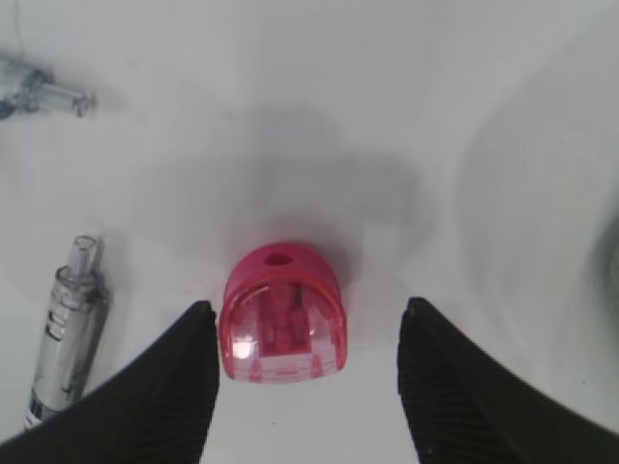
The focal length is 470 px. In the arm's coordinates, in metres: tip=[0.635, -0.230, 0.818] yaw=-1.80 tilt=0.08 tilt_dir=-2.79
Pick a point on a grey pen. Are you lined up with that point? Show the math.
Grey pen: at (69, 328)
Spot straight below the gripper: (304, 290)
Offset right in the image: about -0.068 m
Offset up in the image: about -0.016 m
Image right, in the arm's axes = (cos(yaw), sin(yaw)) = (cos(-1.80), sin(-1.80)) = (-0.227, -0.974)
Image up, in the arm's axes = (-sin(yaw), cos(yaw)) = (0.974, -0.227)
Move = offset right * image right + offset up * image up = -0.068 * (-0.227, -0.974) + (-0.016) * (0.974, -0.227) = (0.000, 0.070) m
Goal = tip + move = (0.635, -0.230) + (0.000, 0.070) = (0.635, -0.160) m
Distance to move = sqrt(0.000^2 + 0.070^2) = 0.070 m
Lined up (within 0.02 m)? 0.070 >= 0.02, so no
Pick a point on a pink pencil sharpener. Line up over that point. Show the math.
Pink pencil sharpener: at (282, 313)
Spot straight below the gripper: (304, 290)
Offset right in the image: about -0.006 m
Offset up in the image: about -0.008 m
Image right, in the arm's axes = (cos(yaw), sin(yaw)) = (cos(-1.80), sin(-1.80)) = (-0.227, -0.974)
Image up, in the arm's axes = (-sin(yaw), cos(yaw)) = (0.974, -0.227)
Move = offset right * image right + offset up * image up = -0.006 * (-0.227, -0.974) + (-0.008) * (0.974, -0.227) = (-0.006, 0.008) m
Goal = tip + move = (0.635, -0.230) + (-0.006, 0.008) = (0.629, -0.222) m
Distance to move = sqrt((-0.006)^2 + 0.008^2) = 0.010 m
Already lined up (within 0.02 m)? 0.010 < 0.02, so yes
